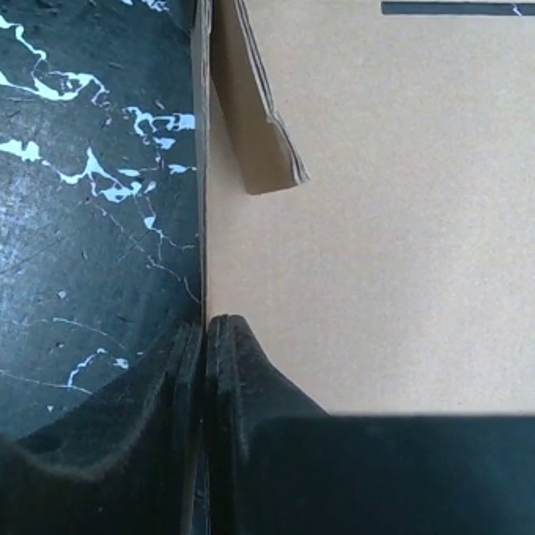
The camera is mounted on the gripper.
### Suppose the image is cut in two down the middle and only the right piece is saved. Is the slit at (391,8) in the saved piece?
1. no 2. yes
2.

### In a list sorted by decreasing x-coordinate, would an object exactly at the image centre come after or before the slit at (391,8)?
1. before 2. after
2.

